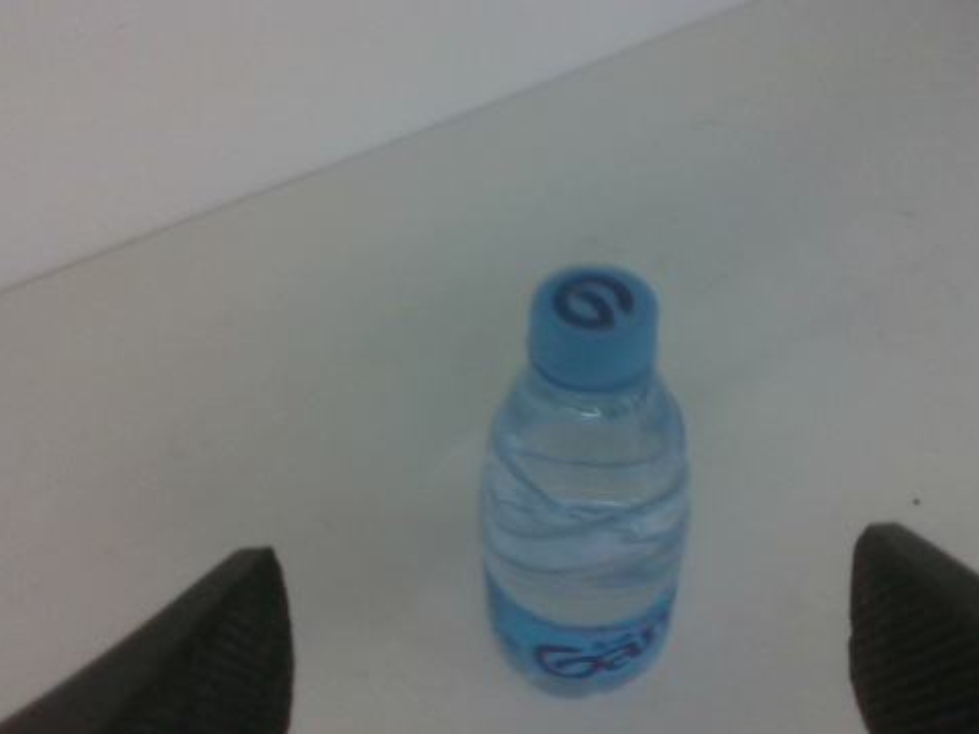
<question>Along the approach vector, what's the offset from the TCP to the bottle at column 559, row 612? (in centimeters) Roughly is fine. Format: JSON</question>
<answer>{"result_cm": 12}</answer>
